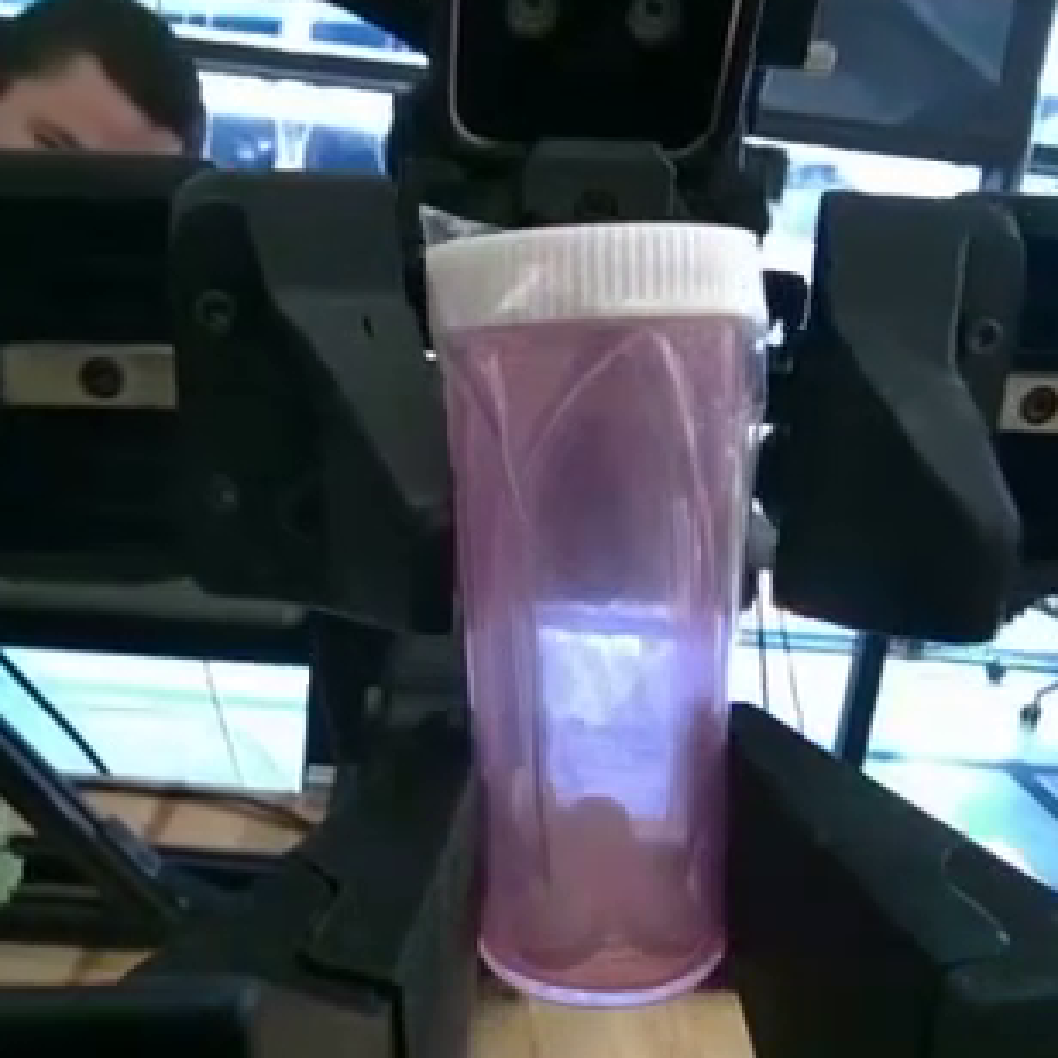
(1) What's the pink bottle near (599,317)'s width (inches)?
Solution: About 0.9in
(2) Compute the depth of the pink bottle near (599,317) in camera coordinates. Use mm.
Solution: About 86mm
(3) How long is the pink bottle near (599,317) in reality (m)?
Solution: About 0.065m
